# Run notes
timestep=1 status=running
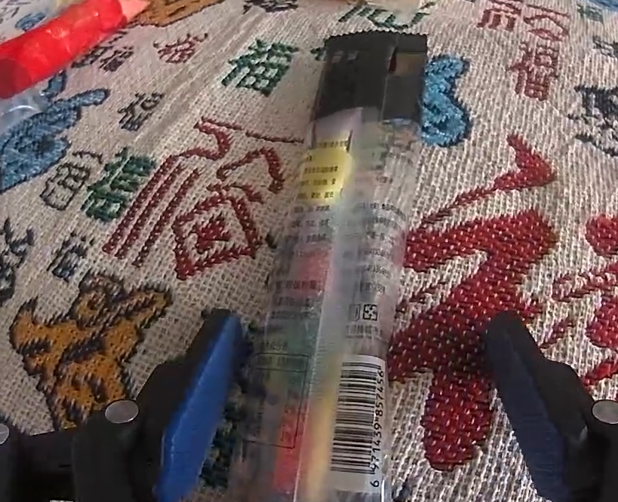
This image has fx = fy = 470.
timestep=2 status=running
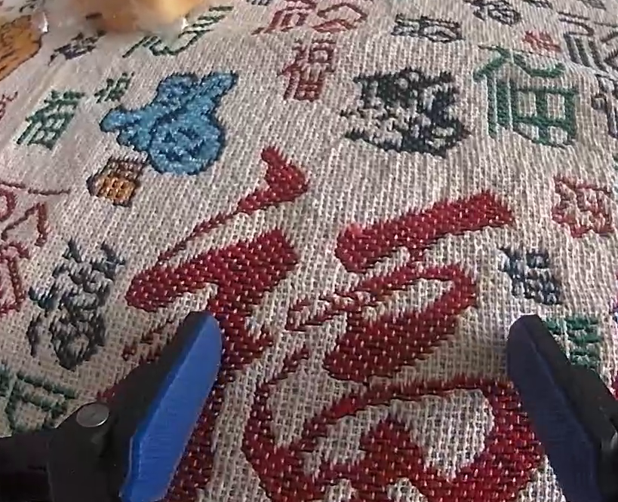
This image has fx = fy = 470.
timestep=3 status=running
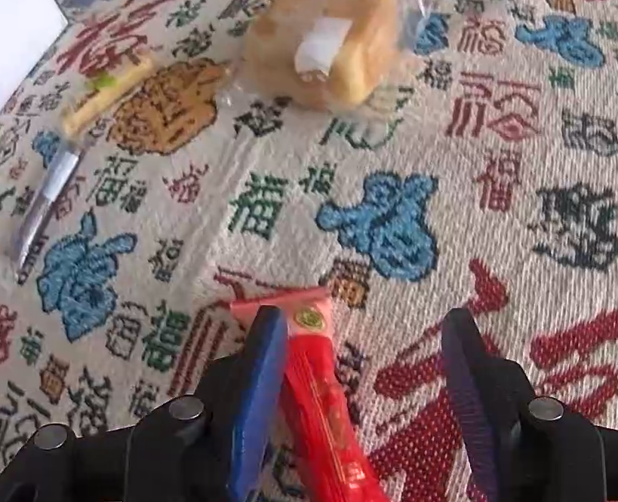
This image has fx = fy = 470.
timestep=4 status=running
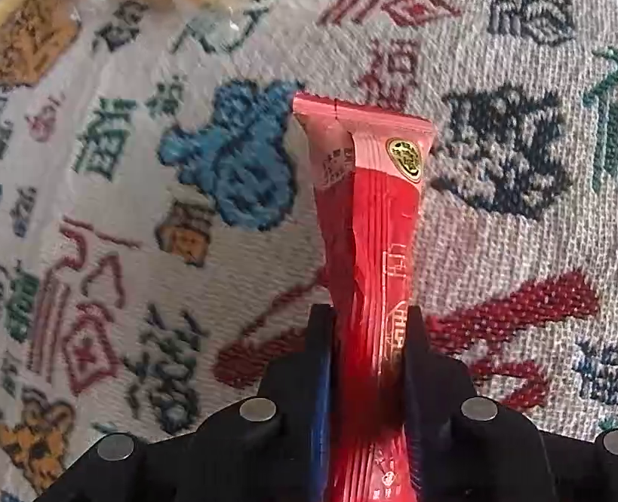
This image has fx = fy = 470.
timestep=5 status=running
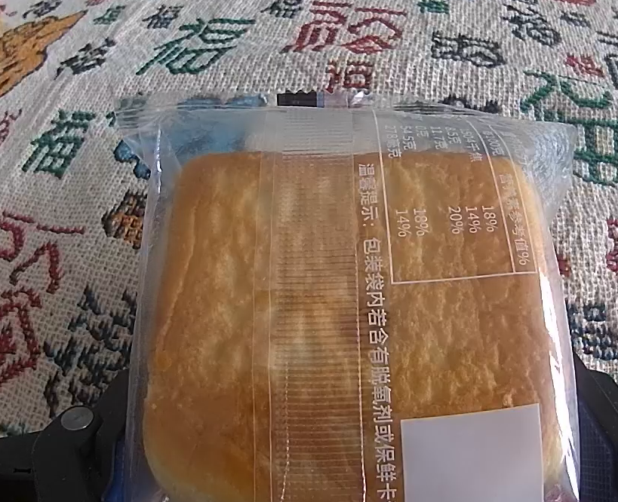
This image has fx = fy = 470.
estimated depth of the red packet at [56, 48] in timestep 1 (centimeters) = 17.7
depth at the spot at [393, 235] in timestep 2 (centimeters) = 13.7
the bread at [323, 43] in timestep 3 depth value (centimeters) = 21.2
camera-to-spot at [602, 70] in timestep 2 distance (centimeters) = 17.4
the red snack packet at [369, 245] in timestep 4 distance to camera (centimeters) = 10.8
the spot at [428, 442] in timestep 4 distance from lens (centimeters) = 7.4
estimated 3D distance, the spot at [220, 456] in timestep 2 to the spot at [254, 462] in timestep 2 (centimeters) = 0.9
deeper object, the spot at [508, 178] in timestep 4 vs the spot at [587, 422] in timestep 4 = spot at [508, 178] in timestep 4
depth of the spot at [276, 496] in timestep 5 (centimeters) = 6.7
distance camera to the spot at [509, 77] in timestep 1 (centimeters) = 17.5
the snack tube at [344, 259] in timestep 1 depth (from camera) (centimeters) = 12.5
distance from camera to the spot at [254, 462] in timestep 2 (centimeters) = 10.6
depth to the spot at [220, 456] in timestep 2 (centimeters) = 10.7
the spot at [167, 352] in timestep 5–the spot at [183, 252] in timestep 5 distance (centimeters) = 1.9
